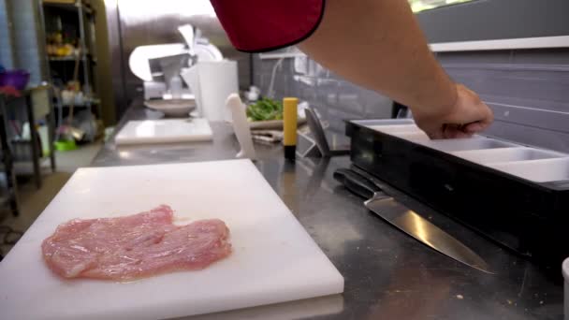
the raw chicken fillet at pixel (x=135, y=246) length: 24.4 cm
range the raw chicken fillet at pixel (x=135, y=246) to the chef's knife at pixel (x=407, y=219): 38.3 cm
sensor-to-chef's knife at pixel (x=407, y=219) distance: 83.9 cm
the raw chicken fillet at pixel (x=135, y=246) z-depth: 77.4 cm
